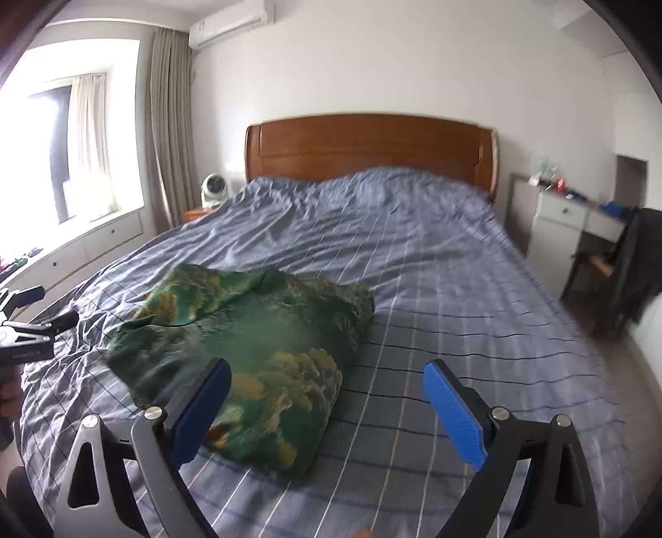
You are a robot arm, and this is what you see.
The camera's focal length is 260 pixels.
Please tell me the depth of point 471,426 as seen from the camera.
Somewhere near 6.7 cm.
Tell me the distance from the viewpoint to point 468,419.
7.0 cm or so.
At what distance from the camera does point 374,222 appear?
About 106.6 cm.
